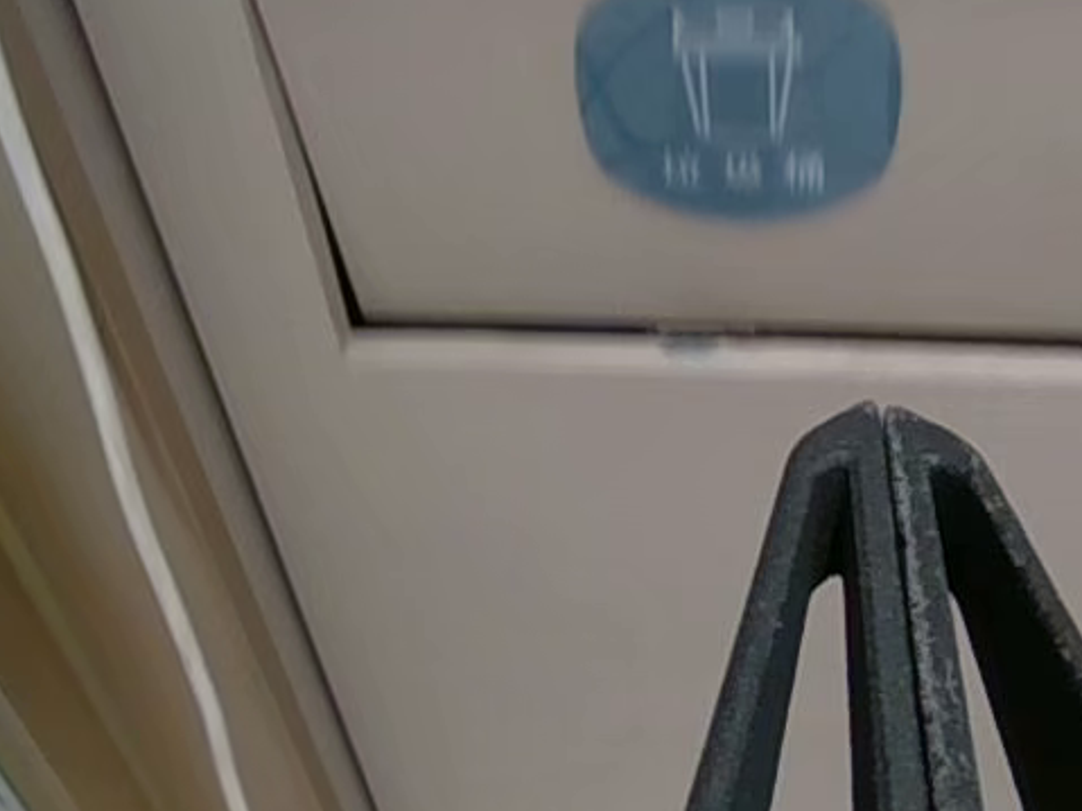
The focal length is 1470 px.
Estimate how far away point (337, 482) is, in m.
0.603
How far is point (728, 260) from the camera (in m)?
0.516
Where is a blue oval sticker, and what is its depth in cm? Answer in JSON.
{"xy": [739, 68], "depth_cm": 44.9}
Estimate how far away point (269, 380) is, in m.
0.559
